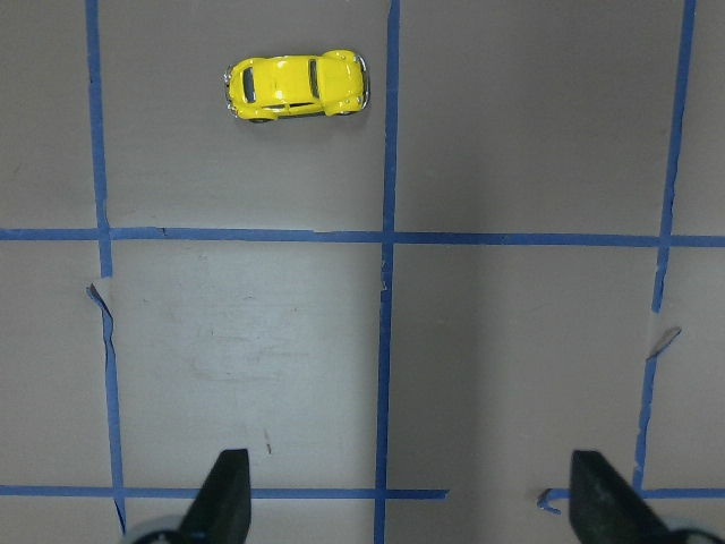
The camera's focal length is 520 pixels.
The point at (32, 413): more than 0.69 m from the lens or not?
No

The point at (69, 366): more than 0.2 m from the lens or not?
Yes

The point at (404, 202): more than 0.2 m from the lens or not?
Yes

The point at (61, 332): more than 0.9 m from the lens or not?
No

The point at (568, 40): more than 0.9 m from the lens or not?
No

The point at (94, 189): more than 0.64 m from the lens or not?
No

